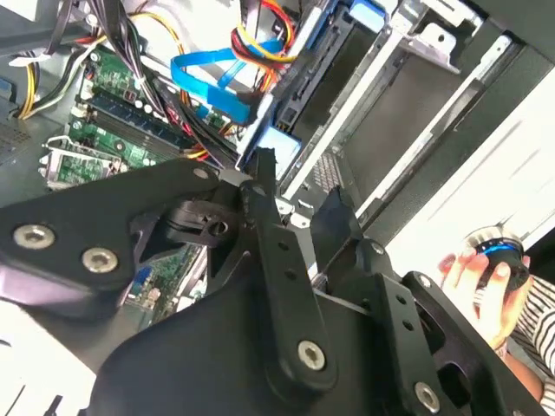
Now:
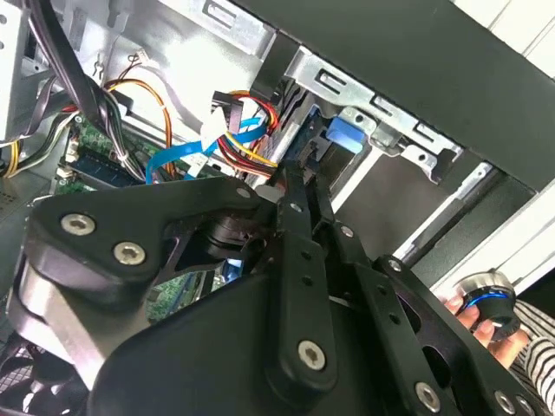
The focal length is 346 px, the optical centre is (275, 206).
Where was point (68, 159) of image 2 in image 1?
[83, 97]
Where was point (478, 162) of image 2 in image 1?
[497, 35]
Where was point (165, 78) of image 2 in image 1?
[178, 16]
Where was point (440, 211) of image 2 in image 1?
[458, 94]
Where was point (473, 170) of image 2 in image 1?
[493, 44]
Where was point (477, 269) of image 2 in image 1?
[485, 223]
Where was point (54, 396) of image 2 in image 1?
hidden
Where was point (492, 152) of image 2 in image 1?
[512, 17]
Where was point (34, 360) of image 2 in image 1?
hidden
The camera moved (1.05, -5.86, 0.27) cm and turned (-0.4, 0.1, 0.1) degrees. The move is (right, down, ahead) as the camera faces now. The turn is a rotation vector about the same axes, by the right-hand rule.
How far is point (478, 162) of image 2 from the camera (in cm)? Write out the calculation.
Same point in image 1: (497, 35)
Lens distortion: small
Corrected for the turn = (497, 35) rotated by (0.4, -0.1, -0.1) degrees = (497, 32)
Parallax in y = 32 - 162 = -130 px
Pixels from centre = 32 - 206 = -174 px
Depth = (focal length * move down - pixels from centre * move ahead) / parallax = (346 * (-5.86) - (-174) * 0.27) / (-130) = (-2027.56 - (-46.98)) / (-130) = -1980.58 / (-130) = 15.2 cm
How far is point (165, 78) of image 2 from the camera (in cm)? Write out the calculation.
Same point in image 1: (178, 16)
Lens distortion: small
Corrected for the turn = (178, 16) rotated by (0.4, -0.1, -0.1) degrees = (177, 13)
Parallax in y = 13 - 78 = -65 px
Pixels from centre = 13 - 206 = -193 px
Depth = (focal length * move down - pixels from centre * move ahead) / parallax = (346 * (-5.86) - (-193) * 0.27) / (-65) = (-2027.56 - (-52.11)) / (-65) = -1975.45 / (-65) = 30.4 cm
